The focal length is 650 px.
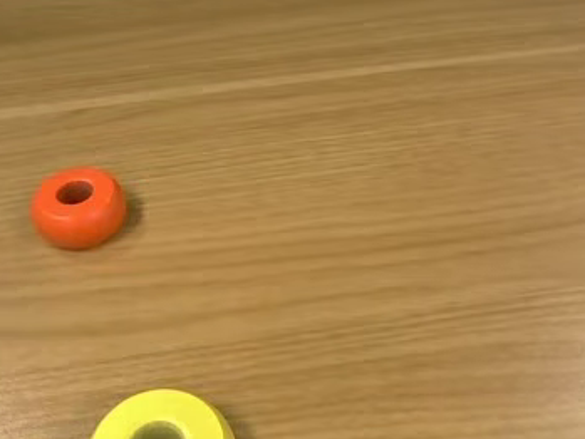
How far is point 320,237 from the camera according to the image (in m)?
0.303

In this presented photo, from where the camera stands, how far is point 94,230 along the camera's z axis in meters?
0.289

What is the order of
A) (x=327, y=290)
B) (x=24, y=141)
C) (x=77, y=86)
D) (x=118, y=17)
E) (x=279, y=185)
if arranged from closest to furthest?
1. (x=327, y=290)
2. (x=279, y=185)
3. (x=24, y=141)
4. (x=77, y=86)
5. (x=118, y=17)

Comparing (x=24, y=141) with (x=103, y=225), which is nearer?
(x=103, y=225)

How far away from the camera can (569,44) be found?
17.46 inches

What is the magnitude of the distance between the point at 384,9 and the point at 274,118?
0.531 ft

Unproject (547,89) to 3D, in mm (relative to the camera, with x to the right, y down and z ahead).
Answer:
(150, -77, 402)

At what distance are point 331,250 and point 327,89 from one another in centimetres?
13.9

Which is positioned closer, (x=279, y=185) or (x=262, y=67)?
(x=279, y=185)

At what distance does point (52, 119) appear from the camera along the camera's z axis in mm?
378

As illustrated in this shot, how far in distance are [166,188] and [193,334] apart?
0.318 feet

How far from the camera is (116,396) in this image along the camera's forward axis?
0.778 feet

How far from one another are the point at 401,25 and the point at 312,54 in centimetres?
7.4

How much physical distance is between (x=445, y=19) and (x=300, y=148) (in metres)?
0.186

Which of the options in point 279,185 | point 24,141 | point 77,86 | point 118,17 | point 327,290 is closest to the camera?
point 327,290

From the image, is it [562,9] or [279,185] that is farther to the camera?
[562,9]

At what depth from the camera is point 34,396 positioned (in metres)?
0.236

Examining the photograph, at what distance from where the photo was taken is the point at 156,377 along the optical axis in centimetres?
24.3

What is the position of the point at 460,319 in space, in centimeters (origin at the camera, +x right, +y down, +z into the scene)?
(6.8, 4.1, 26.8)

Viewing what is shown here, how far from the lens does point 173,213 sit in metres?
0.315

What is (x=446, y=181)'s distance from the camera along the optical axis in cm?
33.4

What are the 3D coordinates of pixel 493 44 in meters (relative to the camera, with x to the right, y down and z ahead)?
(0.131, -0.114, 0.444)

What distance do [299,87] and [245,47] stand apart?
0.064m
